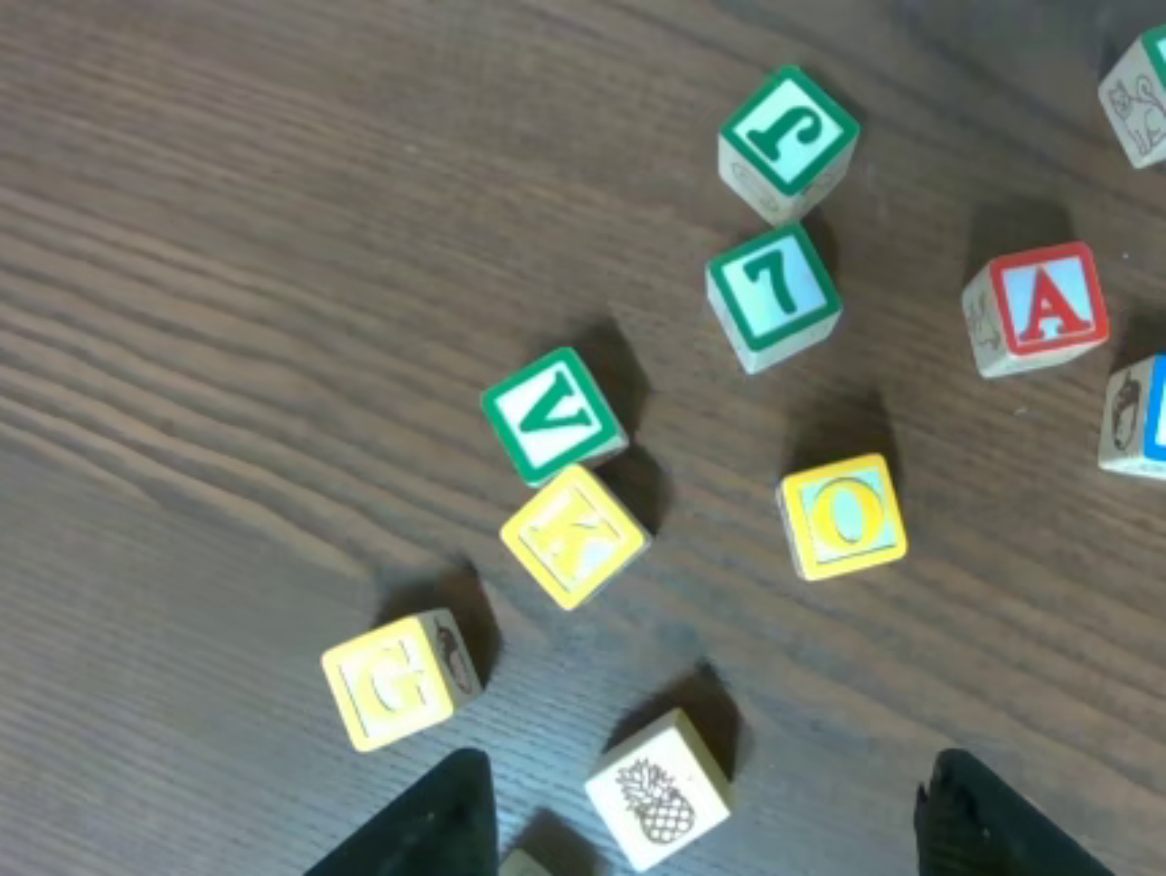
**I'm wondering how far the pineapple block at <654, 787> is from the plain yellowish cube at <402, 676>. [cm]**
Close to 7.6cm.

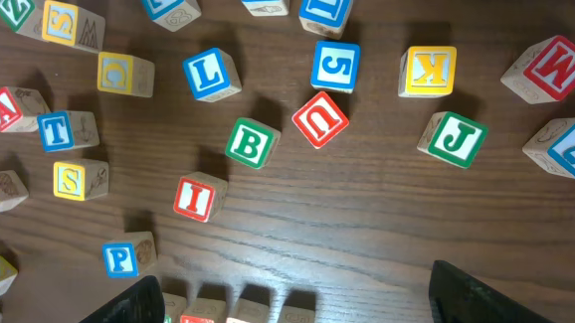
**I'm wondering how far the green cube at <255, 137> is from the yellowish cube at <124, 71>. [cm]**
Close to 11.4cm.

